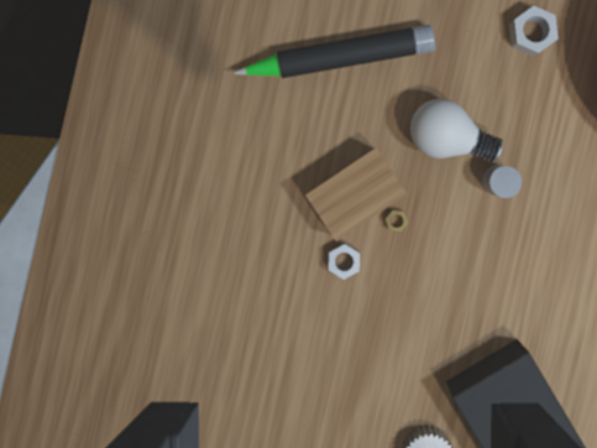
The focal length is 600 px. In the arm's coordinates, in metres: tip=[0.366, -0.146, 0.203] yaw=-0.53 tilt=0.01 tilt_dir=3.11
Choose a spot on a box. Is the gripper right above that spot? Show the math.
Box: pixel (504, 385)
Where the gripper would land: (351, 257)
Offset right in the picture: about 0.094 m
Offset up in the picture: about -0.073 m
Picture right, in the arm's axes = (cos(yaw), sin(yaw)) = (cos(-0.53), sin(-0.53)) = (0.863, -0.506)
Picture up, in the arm's axes = (-sin(yaw), cos(yaw)) = (0.506, 0.863)
Move = offset right * picture right + offset up * picture up = 0.094 * (0.863, -0.506) + (-0.073) * (0.506, 0.863) = (0.044, -0.111) m
Target = tip + move = (0.366, -0.146) + (0.044, -0.111) = (0.410, -0.257) m
Distance to move = sqrt(0.044^2 + (-0.111)^2) = 0.119 m
Lined up (within 0.02 m)? 0.119 >= 0.02, so no
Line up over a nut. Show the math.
Nut: pixel (344, 271)
Where the gripper would land: (351, 257)
Offset right in the picture: about -0.004 m
Offset up in the picture: about -0.008 m
Picture right, in the arm's axes = (cos(yaw), sin(yaw)) = (cos(-0.53), sin(-0.53)) = (0.863, -0.506)
Picture up, in the arm's axes = (-sin(yaw), cos(yaw)) = (0.506, 0.863)
Move = offset right * picture right + offset up * picture up = -0.004 * (0.863, -0.506) + (-0.008) * (0.506, 0.863) = (-0.008, -0.005) m
Target = tip + move = (0.366, -0.146) + (-0.008, -0.005) = (0.358, -0.151) m
Distance to move = sqrt((-0.008)^2 + (-0.005)^2) = 0.009 m
Lined up already (within 0.02 m)? 0.009 < 0.02, so yes
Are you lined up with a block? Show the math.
Block: pixel (356, 194)
Where the gripper would land: (351, 257)
Offset right in the picture: about 0.003 m
Offset up in the picture: about 0.041 m
Picture right, in the arm's axes = (cos(yaw), sin(yaw)) = (cos(-0.53), sin(-0.53)) = (0.863, -0.506)
Picture up, in the arm's axes = (-sin(yaw), cos(yaw)) = (0.506, 0.863)
Move = offset right * picture right + offset up * picture up = 0.003 * (0.863, -0.506) + 0.041 * (0.506, 0.863) = (0.023, 0.034) m
Target = tip + move = (0.366, -0.146) + (0.023, 0.034) = (0.389, -0.112) m
Distance to move = sqrt(0.023^2 + 0.034^2) = 0.041 m
Lined up (within 0.02 m)? 0.041 >= 0.02, so no
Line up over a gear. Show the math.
Gear: pixel (425, 442)
Where the gripper would land: (351, 257)
Offset right in the picture: about 0.047 m
Offset up in the picture: about -0.114 m
Picture right, in the arm's axes = (cos(yaw), sin(yaw)) = (cos(-0.53), sin(-0.53)) = (0.863, -0.506)
Picture up, in the arm's axes = (-sin(yaw), cos(yaw)) = (0.506, 0.863)
Move = offset right * picture right + offset up * picture up = 0.047 * (0.863, -0.506) + (-0.114) * (0.506, 0.863) = (-0.017, -0.122) m
Target = tip + move = (0.366, -0.146) + (-0.017, -0.122) = (0.349, -0.268) m
Distance to move = sqrt((-0.017)^2 + (-0.122)^2) = 0.123 m
Lined up already (within 0.02 m)? 0.123 >= 0.02, so no
